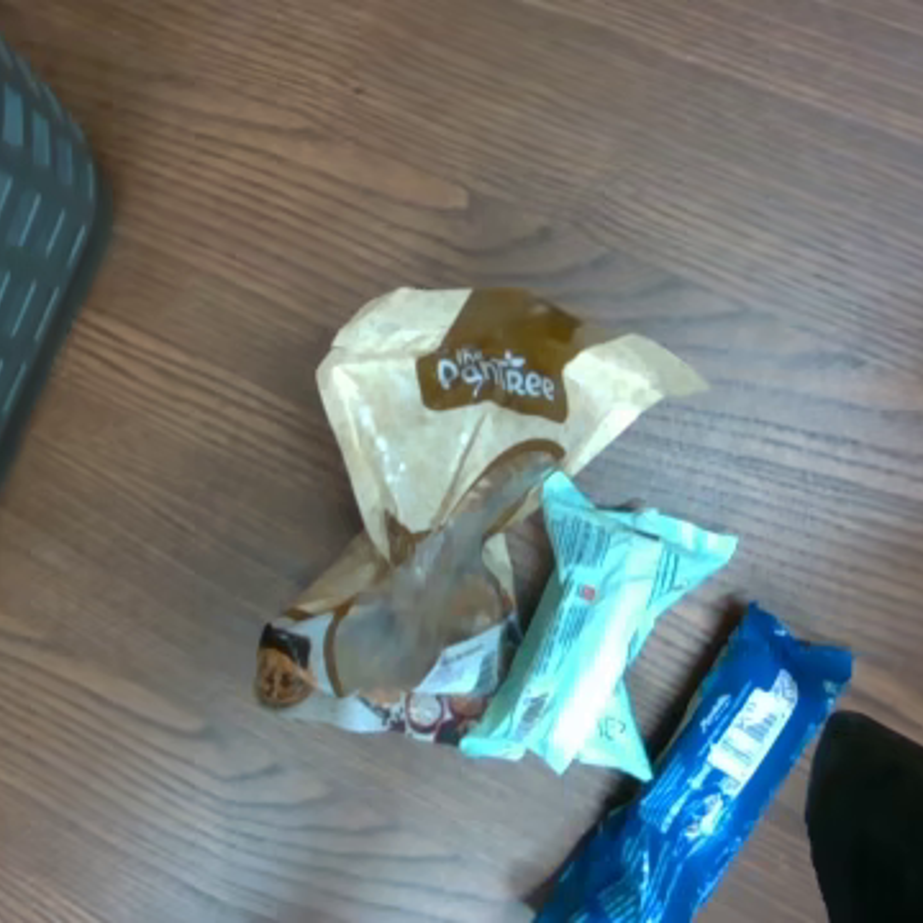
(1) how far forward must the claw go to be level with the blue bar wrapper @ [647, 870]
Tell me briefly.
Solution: 0.16 m or so.
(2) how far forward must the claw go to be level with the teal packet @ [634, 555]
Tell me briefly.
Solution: 0.21 m or so.
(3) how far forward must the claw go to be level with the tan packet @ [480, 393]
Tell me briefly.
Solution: 0.22 m or so.
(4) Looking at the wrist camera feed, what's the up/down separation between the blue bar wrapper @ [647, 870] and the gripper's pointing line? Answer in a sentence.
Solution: It's 0.23 m down.
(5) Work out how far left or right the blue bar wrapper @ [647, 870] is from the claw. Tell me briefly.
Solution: Roughly 0.12 m to the right.
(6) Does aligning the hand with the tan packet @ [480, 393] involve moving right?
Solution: Yes
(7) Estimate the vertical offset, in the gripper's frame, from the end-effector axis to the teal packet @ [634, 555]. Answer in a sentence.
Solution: You'd move 0.11 m down.
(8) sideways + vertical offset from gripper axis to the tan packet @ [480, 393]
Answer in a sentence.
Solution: Go 0.04 m to the right and 0.04 m down.
